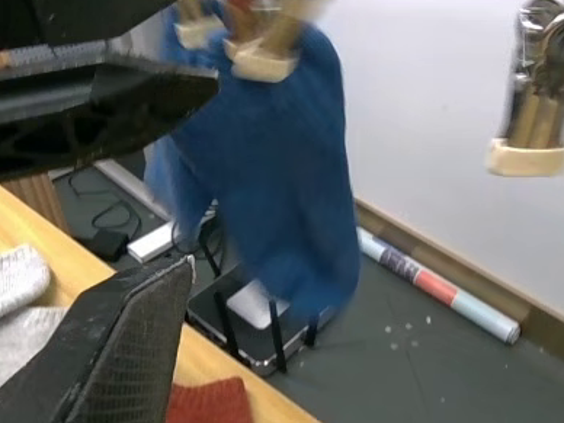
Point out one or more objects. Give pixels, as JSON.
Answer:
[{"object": "hanging blue sock", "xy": [269, 153]}]

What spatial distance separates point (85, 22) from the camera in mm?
198

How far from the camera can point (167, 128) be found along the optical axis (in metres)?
0.155

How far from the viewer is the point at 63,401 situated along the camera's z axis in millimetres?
65

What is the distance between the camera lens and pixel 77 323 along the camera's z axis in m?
0.077

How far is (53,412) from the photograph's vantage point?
6.4 centimetres

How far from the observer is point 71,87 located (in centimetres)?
14.5

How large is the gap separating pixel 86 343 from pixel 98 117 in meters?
0.088

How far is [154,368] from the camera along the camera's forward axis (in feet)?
0.287

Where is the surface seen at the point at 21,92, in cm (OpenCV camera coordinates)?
(-6.4, -2.9, 14.5)

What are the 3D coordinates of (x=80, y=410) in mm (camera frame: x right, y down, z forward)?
(-23, 22, 66)

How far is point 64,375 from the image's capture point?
6.9 centimetres
